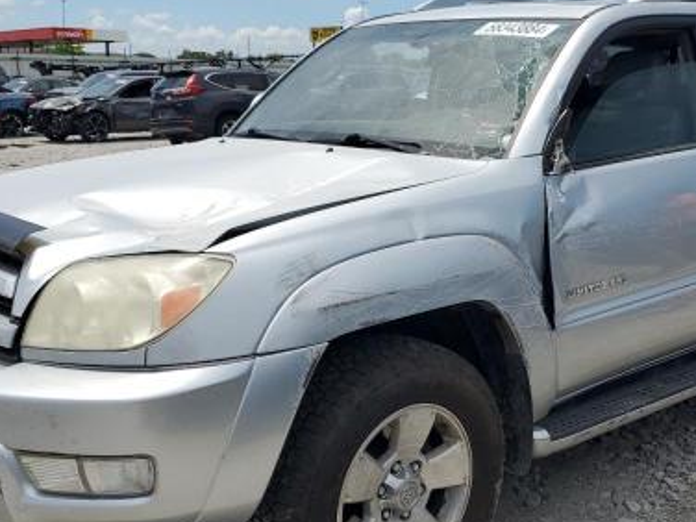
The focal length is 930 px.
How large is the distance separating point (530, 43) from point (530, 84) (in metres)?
0.24

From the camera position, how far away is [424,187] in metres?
2.68

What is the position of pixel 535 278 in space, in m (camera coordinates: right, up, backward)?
(0.58, -0.05, -2.80)

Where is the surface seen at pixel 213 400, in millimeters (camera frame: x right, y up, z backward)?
(-310, -325, -2188)

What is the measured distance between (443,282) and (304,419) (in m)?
0.54

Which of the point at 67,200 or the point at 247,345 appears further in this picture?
the point at 67,200

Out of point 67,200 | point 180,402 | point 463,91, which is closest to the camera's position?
point 180,402

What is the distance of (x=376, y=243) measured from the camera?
2476 mm

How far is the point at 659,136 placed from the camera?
10.9 feet

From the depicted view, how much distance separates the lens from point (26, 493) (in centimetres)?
227

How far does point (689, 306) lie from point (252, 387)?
1.86 m

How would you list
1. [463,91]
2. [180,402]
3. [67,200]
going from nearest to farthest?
[180,402]
[67,200]
[463,91]

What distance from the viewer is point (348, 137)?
3.31 m

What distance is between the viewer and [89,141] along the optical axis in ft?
69.1

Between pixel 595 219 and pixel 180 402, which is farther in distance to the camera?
pixel 595 219

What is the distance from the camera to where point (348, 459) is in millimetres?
2393

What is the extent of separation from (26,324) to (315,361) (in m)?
0.71

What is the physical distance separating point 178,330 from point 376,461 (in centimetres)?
67

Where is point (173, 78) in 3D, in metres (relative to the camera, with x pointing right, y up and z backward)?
(-3.34, 3.51, -18.23)

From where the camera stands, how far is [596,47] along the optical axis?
3.13 meters

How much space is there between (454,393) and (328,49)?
2.07 m

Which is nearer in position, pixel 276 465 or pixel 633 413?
pixel 276 465

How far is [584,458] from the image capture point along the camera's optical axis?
376 centimetres
